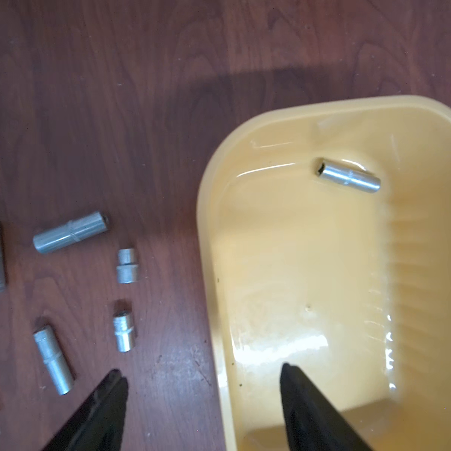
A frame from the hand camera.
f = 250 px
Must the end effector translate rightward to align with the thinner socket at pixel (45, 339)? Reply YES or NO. NO
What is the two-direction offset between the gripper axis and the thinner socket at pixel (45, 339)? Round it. The gripper should go 11 centimeters left and 6 centimeters down.
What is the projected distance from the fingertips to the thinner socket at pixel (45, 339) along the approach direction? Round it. 6 centimeters or so.
